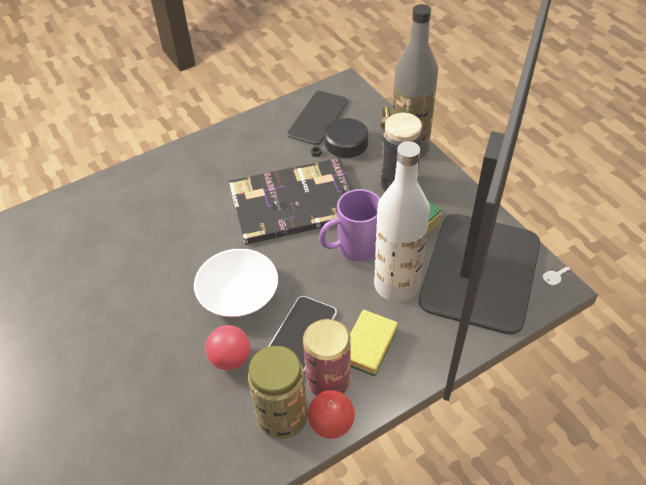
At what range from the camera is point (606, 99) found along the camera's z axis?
8.984 feet

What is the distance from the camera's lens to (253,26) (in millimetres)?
3121

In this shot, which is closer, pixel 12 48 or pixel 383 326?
pixel 383 326

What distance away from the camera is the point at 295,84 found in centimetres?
285.0

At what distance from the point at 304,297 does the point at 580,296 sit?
0.45 metres

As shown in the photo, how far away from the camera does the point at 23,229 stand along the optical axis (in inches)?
50.28

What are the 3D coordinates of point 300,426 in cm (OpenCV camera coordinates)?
(-3.1, 26.0, 100.0)

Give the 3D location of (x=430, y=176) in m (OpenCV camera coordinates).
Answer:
(0.203, -0.124, 1.334)

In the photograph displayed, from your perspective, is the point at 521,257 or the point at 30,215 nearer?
the point at 521,257

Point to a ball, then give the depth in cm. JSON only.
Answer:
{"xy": [228, 347], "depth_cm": 103.5}

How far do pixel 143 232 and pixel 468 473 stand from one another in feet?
3.52

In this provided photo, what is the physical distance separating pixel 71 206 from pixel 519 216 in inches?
60.70

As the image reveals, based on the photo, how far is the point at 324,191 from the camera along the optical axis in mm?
1295

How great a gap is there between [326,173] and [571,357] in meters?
1.09

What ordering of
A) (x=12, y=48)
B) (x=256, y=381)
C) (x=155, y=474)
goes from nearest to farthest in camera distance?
1. (x=256, y=381)
2. (x=155, y=474)
3. (x=12, y=48)

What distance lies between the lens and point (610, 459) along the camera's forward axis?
182.5 centimetres

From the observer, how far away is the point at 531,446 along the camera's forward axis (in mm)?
1853

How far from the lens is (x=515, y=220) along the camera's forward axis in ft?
4.13

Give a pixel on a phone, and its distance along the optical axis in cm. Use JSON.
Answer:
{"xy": [316, 117], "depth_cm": 143.9}
